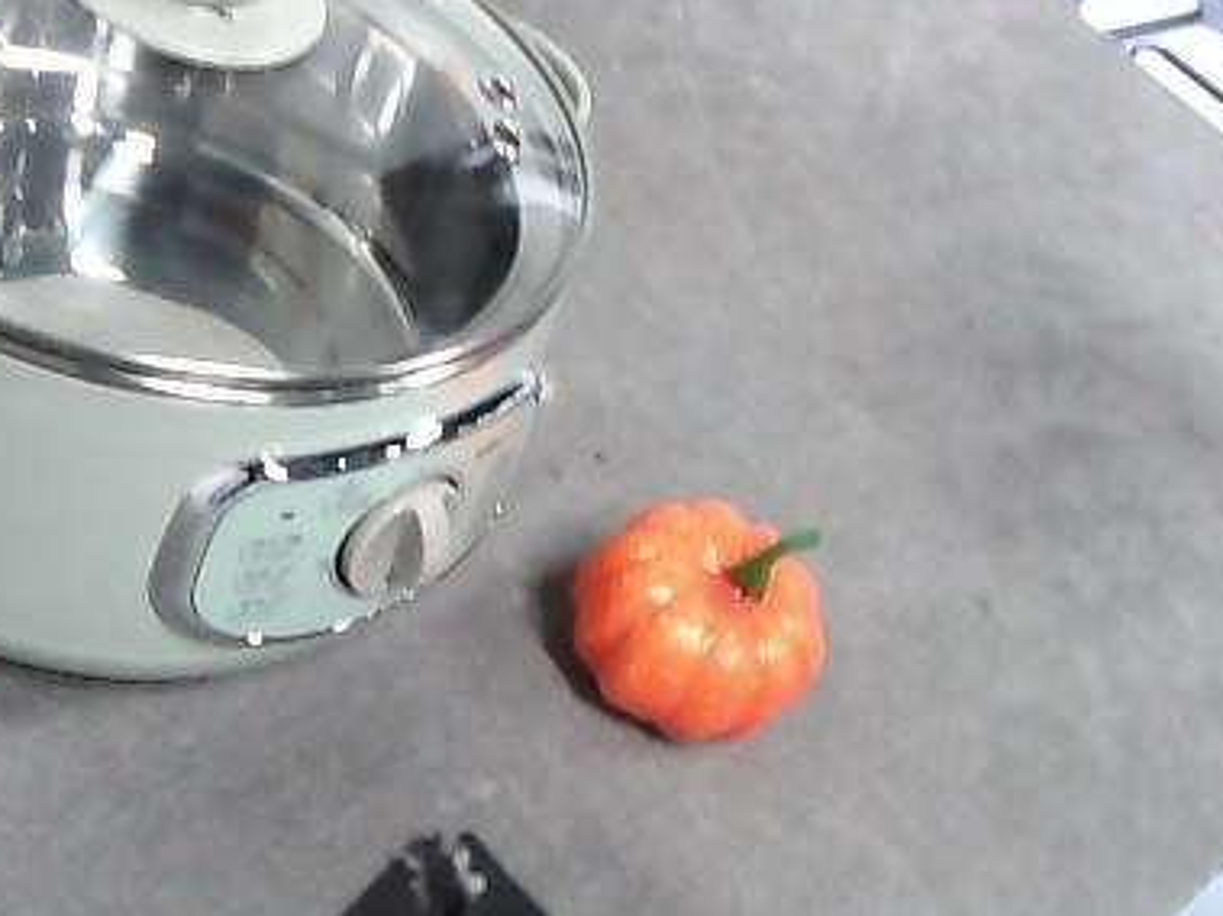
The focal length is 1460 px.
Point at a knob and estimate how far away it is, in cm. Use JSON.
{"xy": [401, 540], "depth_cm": 40.9}
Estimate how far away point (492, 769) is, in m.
0.467
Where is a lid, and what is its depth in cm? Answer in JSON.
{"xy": [66, 117], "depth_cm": 46.7}
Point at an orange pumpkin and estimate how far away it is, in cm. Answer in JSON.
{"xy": [701, 643], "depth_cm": 46.3}
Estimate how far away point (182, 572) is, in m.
0.387
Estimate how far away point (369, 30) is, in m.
0.453
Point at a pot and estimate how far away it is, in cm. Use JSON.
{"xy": [137, 214], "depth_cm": 50.0}
